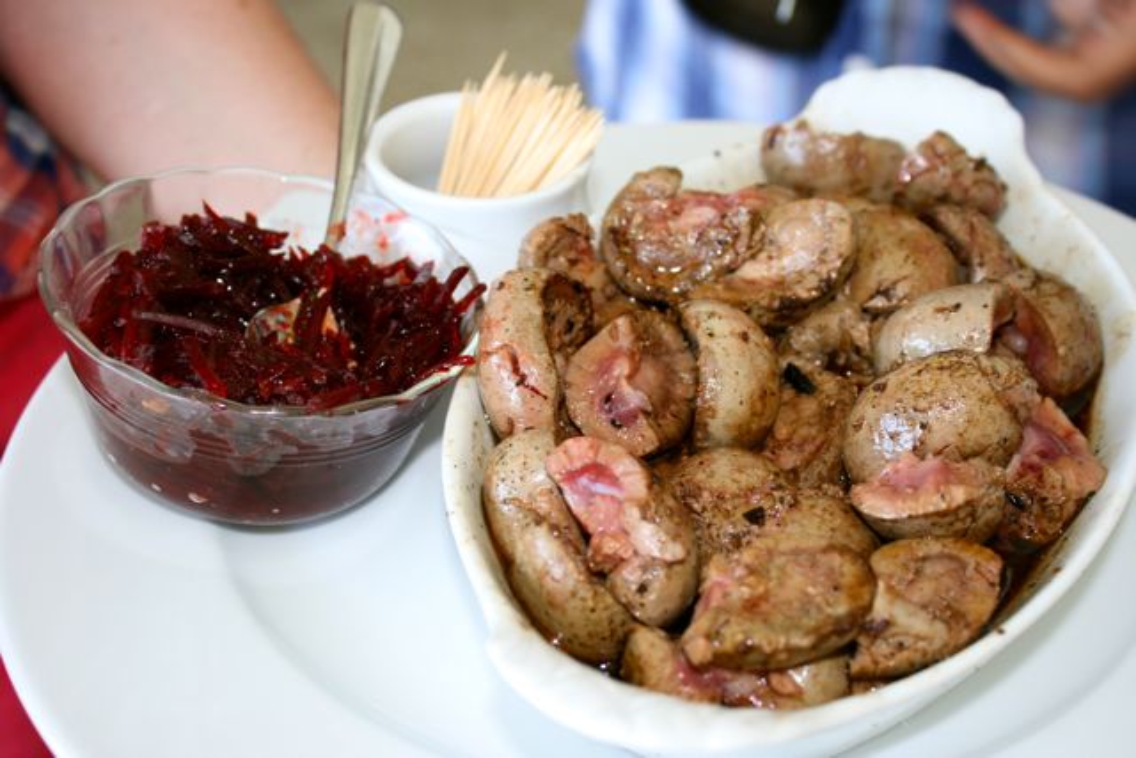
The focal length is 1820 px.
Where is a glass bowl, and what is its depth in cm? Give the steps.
Location: (210, 425)
Edge pixels: (75, 205), (377, 489)
Span in the image = √((377 − 75)² + (489 − 205)²) = 415 px
Actual span ≈ 10.5 cm
Depth = focal length × actual span ÷ span in the image = 1820 × 10.5 ÷ 415 = 46.0 cm
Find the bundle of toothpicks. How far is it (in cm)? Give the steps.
Location: (517, 135)
Edge pixels: (442, 165), (593, 109)
Span in the image = √((593 − 442)² + (165 − 109)²) = 161 px
Actual span ≈ 4.9 cm
Depth = focal length × actual span ÷ span in the image = 1820 × 4.9 ÷ 161 = 55.4 cm
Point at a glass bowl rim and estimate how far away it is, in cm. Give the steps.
Location: (206, 396)
Edge pixels: (39, 268), (476, 347)
Span in the image = √((476 − 39)² + (347 − 268)²) = 444 px
Actual span ≈ 11.1 cm
Depth = focal length × actual span ÷ span in the image = 1820 × 11.1 ÷ 444 = 45.5 cm
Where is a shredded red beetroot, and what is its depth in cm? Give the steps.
Location: (251, 274)
Edge pixels: (94, 299), (460, 334)
Span in the image = √((460 − 94)² + (334 − 299)²) = 368 px
Actual span ≈ 9.6 cm
Depth = focal length × actual span ÷ span in the image = 1820 × 9.6 ÷ 368 = 47.5 cm
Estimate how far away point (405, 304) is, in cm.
48.7
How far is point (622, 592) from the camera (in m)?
0.400
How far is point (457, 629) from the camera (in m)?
0.454
